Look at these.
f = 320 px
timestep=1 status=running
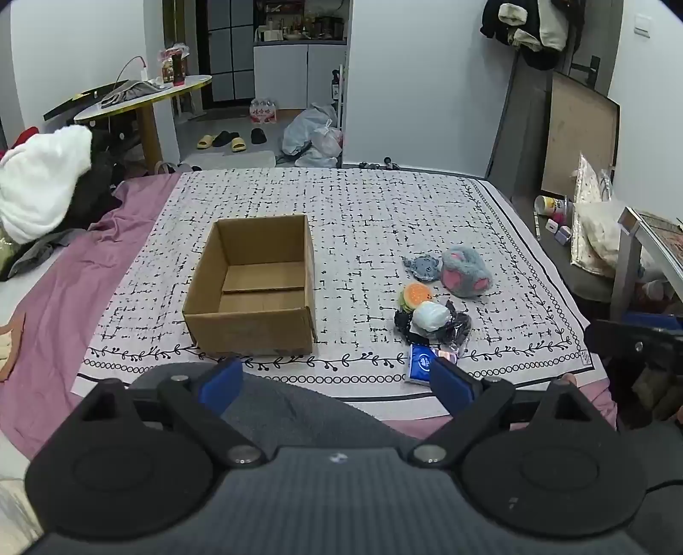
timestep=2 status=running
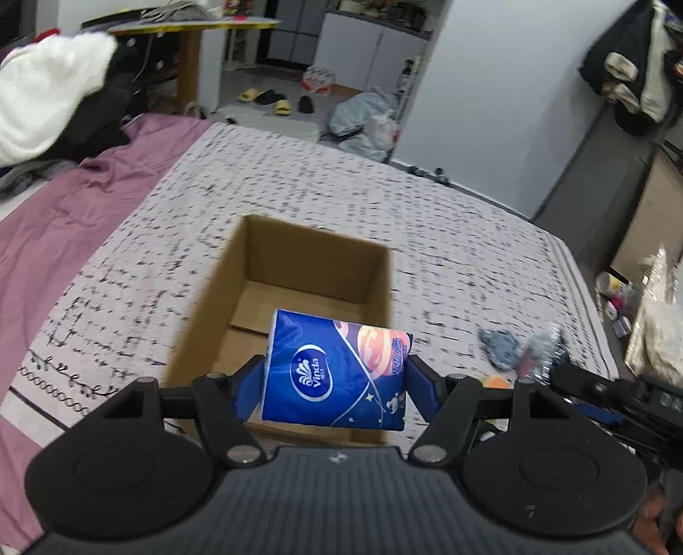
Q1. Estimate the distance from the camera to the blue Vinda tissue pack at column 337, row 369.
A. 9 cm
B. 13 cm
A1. B

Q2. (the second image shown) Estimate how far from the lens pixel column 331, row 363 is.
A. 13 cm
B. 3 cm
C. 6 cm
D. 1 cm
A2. A

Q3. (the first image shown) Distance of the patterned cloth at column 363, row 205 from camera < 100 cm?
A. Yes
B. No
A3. A

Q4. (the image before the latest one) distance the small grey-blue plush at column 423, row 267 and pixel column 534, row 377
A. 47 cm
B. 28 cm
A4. B

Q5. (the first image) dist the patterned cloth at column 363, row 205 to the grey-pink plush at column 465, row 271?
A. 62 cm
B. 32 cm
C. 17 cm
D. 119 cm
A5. B

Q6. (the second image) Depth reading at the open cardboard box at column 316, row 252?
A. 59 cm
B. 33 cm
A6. B

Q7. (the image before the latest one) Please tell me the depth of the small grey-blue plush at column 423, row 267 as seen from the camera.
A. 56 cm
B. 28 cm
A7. A

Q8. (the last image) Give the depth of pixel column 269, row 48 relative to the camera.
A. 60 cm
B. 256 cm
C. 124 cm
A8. B

